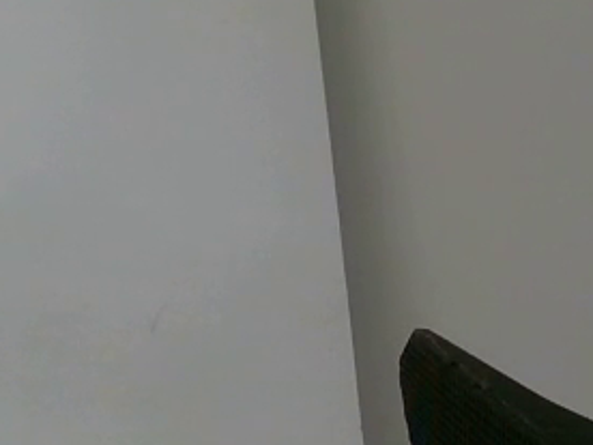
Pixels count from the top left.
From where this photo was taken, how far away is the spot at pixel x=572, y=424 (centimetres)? I'd say 10.3 centimetres.
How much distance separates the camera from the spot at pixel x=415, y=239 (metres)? 0.494 metres or so.
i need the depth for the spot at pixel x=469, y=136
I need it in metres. Looks like 0.469 metres.
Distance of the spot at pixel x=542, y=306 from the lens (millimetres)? It's 403 millimetres away.
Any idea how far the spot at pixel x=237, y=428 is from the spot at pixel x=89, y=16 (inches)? Straight line: 9.6 inches.
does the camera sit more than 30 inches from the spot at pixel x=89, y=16 no
